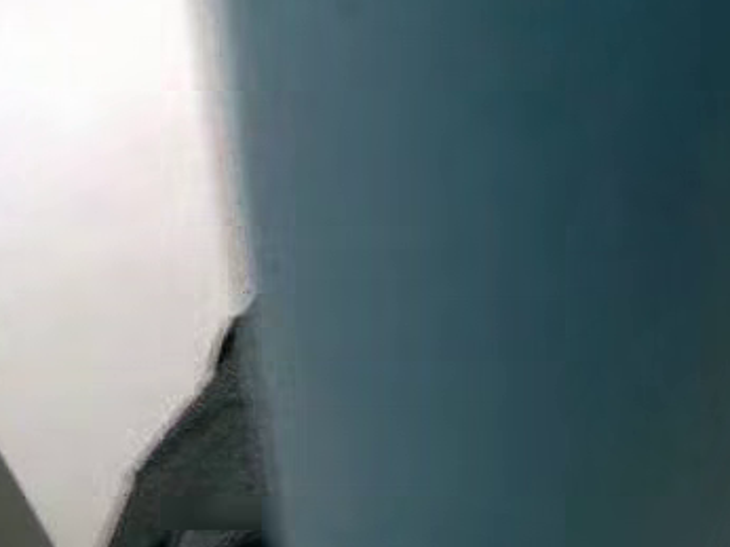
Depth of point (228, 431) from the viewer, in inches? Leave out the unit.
3.0
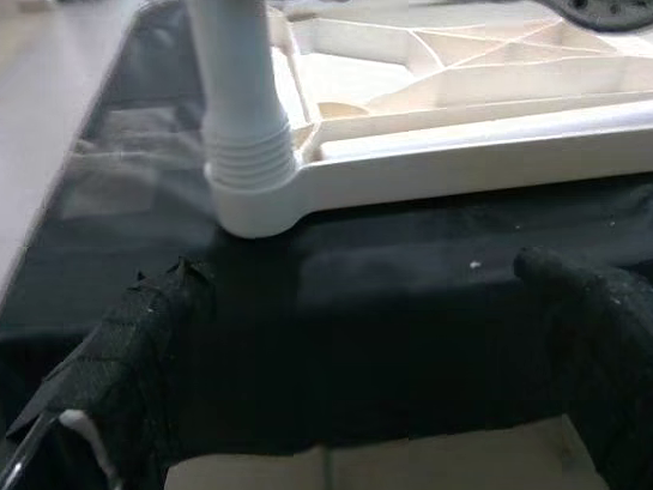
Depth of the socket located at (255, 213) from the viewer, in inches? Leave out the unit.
11.0
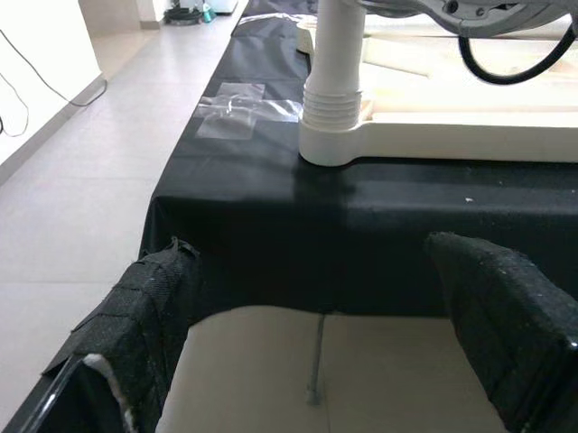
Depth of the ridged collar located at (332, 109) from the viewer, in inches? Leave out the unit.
12.0
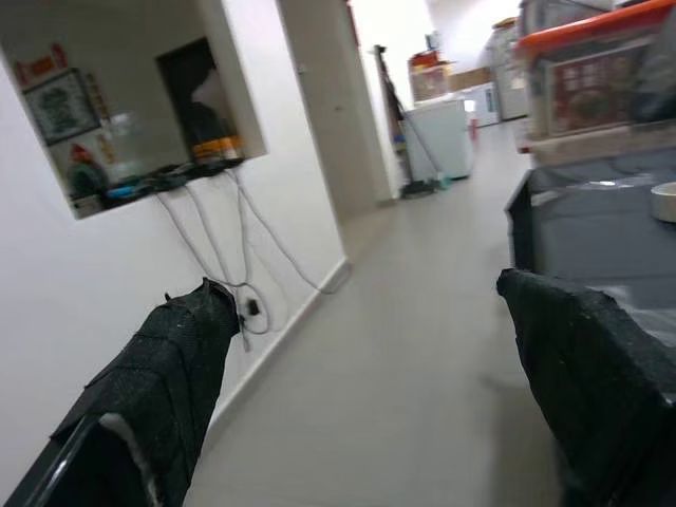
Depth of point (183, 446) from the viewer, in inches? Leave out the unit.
2.9
